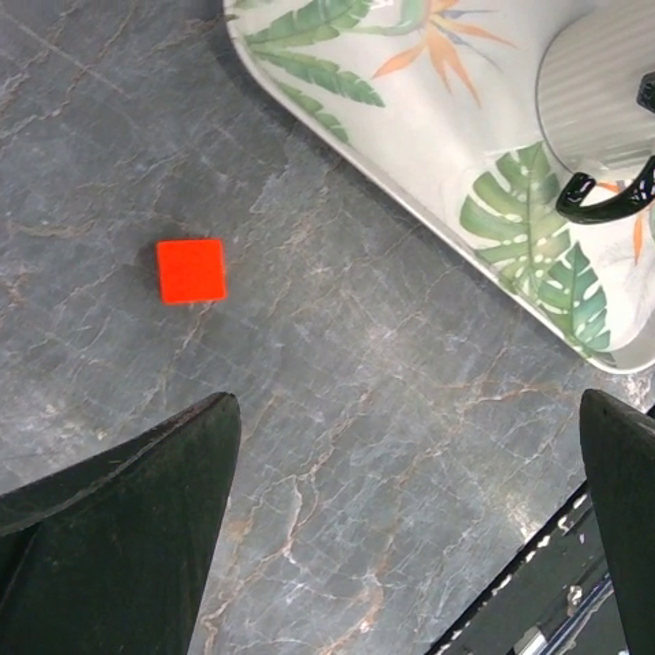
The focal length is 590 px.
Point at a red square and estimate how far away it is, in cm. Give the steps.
Position in the image: (190, 259)
Opposite edges: (160, 274), (223, 267)
Size in pixels = √((223 - 160)² + (274 - 267)²) = 63 px
Physical size ≈ 2.4 cm
Depth = focal length · physical size / size in pixels = 590 · 2.4 / 63 = 22.5 cm
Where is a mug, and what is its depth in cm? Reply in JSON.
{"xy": [636, 34], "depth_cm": 25.2}
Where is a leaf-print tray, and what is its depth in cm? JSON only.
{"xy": [403, 74], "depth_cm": 28.4}
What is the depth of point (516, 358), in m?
0.34
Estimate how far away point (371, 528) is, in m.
0.31
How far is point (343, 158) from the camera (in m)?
0.28
